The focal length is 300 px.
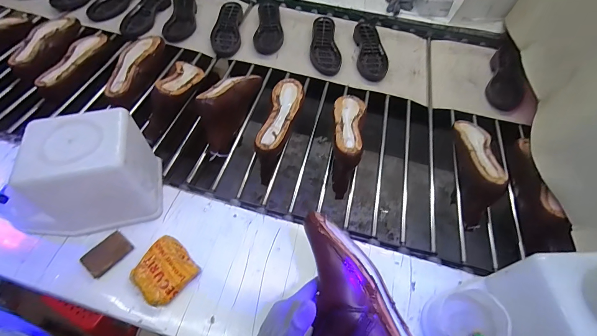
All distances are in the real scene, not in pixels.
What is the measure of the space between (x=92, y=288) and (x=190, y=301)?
0.532 feet

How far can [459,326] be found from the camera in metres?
0.46

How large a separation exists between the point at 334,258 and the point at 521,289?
0.26m

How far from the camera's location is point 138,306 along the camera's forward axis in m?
0.47

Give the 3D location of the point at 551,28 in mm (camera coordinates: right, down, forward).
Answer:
(625, -345, 734)

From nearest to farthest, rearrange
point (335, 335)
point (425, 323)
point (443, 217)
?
point (335, 335)
point (425, 323)
point (443, 217)

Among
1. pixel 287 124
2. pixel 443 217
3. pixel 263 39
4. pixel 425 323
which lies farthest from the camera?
pixel 263 39

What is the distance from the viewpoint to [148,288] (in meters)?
0.47

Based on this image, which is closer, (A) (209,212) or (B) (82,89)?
(A) (209,212)

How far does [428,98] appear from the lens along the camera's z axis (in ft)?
2.72

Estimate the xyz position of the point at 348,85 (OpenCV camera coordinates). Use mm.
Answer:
(143, -235, 851)

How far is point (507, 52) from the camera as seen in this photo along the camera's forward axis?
90.8cm

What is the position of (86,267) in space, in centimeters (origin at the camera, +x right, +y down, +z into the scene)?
(-35.0, 16.4, 49.1)

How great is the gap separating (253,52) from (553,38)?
2.570 feet

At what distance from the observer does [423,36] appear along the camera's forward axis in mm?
1018

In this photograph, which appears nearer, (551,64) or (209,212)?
(209,212)

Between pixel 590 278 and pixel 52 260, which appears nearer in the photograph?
pixel 590 278

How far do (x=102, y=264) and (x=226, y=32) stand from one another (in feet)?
2.49

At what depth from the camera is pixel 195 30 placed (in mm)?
973

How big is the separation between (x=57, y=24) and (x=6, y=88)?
8.91 inches

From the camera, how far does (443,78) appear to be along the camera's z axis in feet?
2.92

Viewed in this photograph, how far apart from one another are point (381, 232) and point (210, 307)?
0.47m

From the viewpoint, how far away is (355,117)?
0.70 metres
